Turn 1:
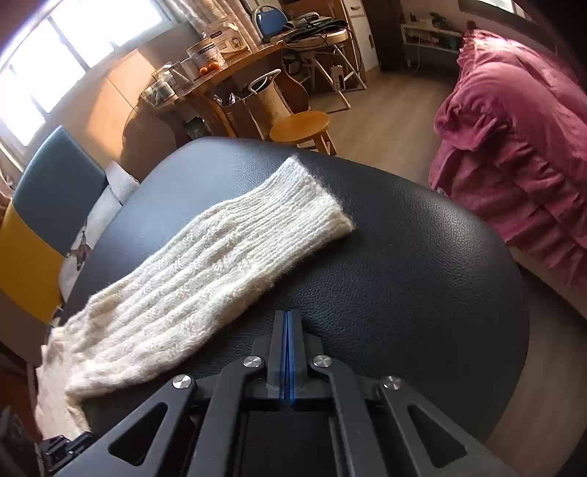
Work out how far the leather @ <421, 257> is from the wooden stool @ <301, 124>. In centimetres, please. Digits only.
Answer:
83.5
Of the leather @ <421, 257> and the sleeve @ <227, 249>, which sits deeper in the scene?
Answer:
sleeve
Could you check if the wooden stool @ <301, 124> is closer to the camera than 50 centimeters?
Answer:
no
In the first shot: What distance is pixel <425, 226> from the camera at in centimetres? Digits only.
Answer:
13.2
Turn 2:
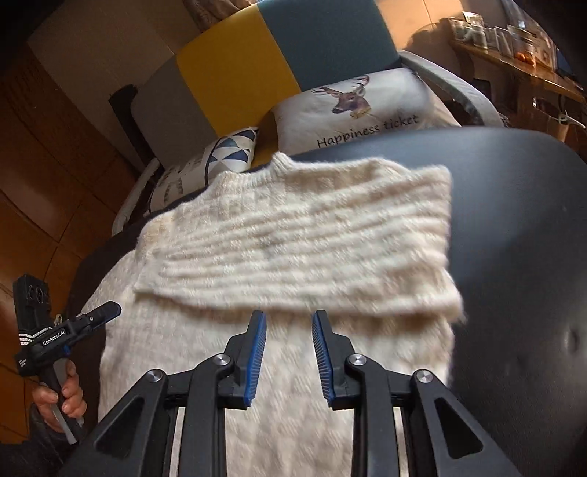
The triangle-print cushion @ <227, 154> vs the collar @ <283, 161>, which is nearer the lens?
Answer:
collar
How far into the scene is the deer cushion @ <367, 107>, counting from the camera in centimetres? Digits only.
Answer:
45.9
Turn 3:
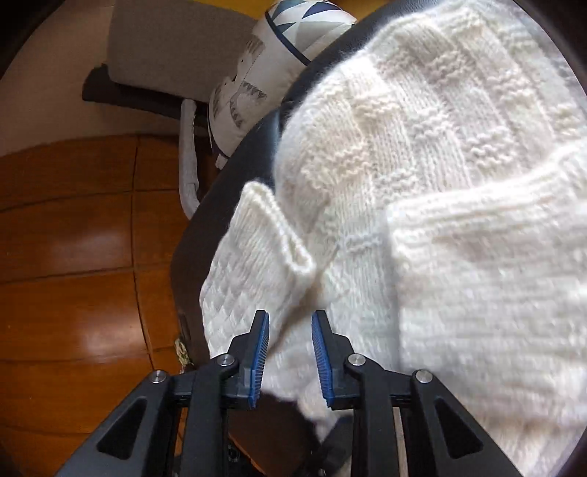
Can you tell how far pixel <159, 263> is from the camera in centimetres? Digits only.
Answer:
92.1
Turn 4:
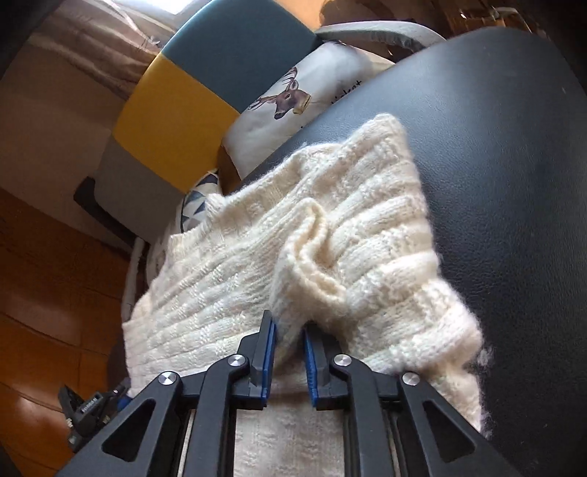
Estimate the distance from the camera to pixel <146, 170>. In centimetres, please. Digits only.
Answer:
71.3
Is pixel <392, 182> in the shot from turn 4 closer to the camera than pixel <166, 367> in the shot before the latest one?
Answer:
yes
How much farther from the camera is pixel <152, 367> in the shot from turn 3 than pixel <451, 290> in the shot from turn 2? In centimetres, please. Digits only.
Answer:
65.9
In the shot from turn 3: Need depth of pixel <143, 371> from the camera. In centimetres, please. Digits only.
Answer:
75.2
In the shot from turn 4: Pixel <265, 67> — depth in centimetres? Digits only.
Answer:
51.6
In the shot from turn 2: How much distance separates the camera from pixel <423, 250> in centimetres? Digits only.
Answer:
14.6
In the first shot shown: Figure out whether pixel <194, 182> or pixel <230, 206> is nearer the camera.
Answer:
pixel <230, 206>
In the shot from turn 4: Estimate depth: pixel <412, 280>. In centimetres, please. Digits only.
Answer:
7.7
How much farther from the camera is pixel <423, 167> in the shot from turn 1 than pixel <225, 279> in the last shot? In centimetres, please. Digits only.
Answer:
59.0
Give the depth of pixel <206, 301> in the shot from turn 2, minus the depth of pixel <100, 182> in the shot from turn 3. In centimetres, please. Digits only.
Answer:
-58.0
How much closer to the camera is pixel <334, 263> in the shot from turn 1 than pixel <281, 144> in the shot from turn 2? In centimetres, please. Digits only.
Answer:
44.3
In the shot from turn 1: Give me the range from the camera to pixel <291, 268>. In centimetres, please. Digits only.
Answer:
14.6
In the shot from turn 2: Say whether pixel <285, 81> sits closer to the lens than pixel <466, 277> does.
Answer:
no
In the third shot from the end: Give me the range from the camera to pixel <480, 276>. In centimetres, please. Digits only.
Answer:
13.7
